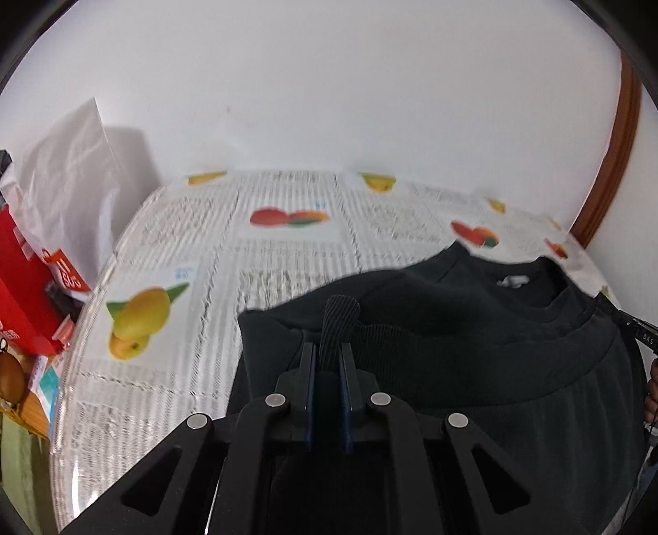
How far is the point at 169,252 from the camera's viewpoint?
20.2cm

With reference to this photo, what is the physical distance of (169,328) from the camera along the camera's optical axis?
0.506 feet

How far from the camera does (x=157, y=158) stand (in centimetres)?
28.1

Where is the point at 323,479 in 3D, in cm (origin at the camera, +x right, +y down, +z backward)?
(-0.1, 9.5, -9.9)

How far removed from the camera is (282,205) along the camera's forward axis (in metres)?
0.27

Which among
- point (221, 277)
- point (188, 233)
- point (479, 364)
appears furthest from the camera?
point (188, 233)

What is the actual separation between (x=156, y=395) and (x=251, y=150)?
316 mm

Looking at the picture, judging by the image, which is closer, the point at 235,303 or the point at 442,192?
the point at 235,303

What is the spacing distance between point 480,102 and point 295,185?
31.7 centimetres

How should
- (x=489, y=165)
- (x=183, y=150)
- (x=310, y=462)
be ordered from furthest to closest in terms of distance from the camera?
(x=489, y=165) → (x=183, y=150) → (x=310, y=462)

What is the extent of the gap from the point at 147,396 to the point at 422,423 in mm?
155

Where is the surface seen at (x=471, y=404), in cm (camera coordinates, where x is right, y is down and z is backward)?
(9.4, 7.6, -13.2)

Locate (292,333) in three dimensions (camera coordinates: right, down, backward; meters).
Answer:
(-0.019, 0.027, -0.142)

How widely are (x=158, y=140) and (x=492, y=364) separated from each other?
1.517 feet

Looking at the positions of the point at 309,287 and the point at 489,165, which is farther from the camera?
the point at 489,165

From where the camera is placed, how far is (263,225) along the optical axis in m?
0.24

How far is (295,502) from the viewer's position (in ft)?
0.29

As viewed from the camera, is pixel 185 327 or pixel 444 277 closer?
pixel 185 327

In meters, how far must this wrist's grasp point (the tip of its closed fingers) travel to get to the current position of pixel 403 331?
0.06

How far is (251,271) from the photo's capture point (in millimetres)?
197

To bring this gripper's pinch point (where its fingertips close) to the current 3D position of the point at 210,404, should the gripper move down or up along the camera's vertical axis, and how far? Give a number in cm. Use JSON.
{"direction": "down", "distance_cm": 3.4}

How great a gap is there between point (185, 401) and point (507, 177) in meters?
0.56

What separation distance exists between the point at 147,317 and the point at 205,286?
54 mm

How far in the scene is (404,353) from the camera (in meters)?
0.15

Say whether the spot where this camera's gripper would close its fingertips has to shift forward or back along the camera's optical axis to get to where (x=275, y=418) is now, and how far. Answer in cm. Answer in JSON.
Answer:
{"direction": "back", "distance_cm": 6.1}

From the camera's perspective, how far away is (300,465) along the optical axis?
4.00 inches

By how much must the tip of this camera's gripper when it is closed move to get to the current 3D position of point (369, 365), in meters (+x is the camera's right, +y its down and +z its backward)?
(0.026, 0.011, -0.011)
